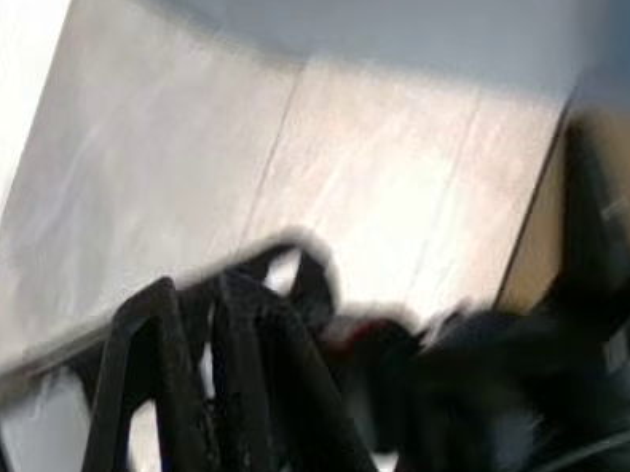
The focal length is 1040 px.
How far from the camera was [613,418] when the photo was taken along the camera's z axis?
0.450 meters

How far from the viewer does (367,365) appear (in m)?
0.519

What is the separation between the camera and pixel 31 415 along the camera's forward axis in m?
0.456

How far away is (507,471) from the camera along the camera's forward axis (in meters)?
0.465

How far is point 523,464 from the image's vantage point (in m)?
0.464

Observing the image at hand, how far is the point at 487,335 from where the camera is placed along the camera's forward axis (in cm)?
48.9
